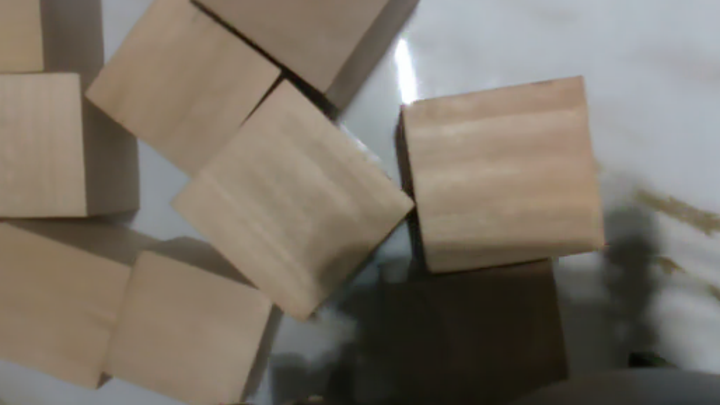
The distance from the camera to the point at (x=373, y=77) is 26.8 cm.
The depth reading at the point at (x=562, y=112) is 20.8 cm.
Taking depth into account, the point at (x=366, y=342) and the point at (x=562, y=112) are 12.8 cm apart.
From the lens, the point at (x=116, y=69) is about 22.3 cm away.
